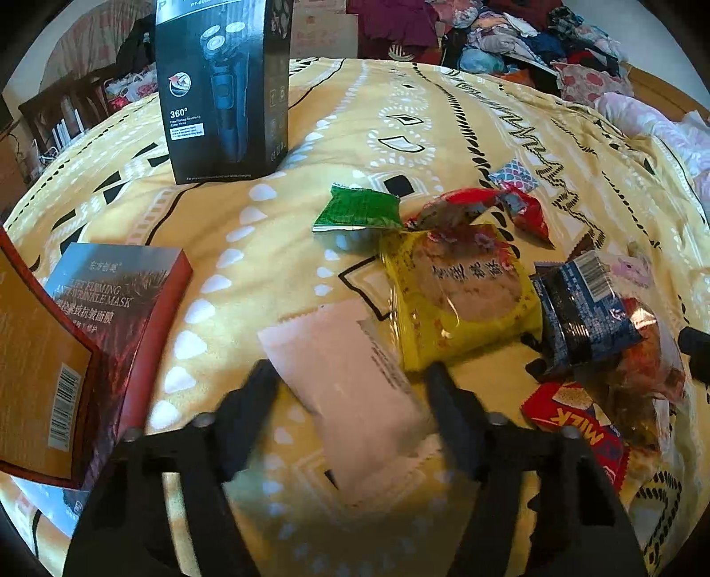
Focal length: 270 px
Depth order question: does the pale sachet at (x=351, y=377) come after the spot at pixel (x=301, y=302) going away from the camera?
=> No.
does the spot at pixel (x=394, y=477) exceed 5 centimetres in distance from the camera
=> Yes.
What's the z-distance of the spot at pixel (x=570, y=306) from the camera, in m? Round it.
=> 0.11 metres.
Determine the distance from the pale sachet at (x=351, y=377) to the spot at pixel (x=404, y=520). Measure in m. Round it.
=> 0.06 metres.
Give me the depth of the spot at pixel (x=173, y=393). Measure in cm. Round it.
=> 10 centimetres.
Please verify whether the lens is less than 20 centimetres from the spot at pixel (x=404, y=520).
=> Yes.
